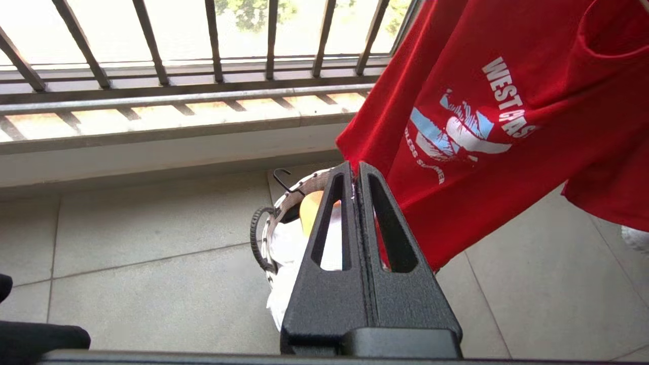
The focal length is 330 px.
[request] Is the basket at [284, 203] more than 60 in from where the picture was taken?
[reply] no
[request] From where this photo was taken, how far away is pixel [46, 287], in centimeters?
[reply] 85.1 cm
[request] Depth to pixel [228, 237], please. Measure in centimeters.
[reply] 99.6 cm
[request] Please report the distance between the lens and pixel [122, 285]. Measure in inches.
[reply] 34.9 in
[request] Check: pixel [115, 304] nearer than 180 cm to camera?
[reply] yes
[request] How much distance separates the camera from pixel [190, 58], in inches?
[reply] 31.3 in
